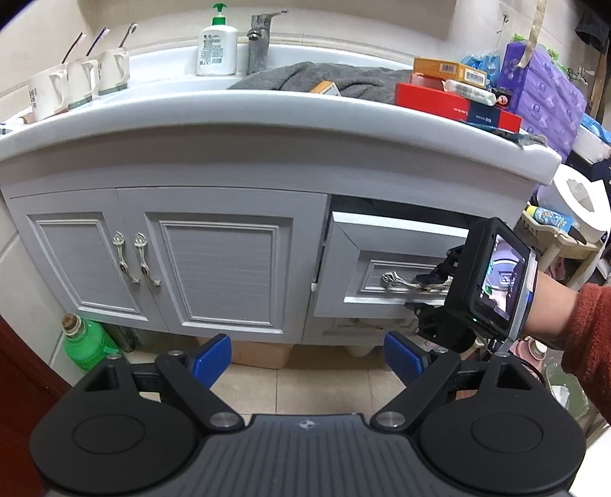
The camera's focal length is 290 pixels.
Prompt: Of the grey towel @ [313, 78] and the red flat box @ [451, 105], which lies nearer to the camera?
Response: the red flat box

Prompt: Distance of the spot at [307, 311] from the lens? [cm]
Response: approximately 51.6cm

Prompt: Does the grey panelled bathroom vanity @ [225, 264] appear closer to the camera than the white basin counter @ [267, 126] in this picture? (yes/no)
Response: no

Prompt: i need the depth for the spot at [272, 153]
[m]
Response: approximately 0.301m

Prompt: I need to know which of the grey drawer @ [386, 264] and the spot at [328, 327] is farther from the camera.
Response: the spot at [328, 327]

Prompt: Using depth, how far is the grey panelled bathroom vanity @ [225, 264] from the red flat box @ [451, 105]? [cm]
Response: approximately 41.6cm

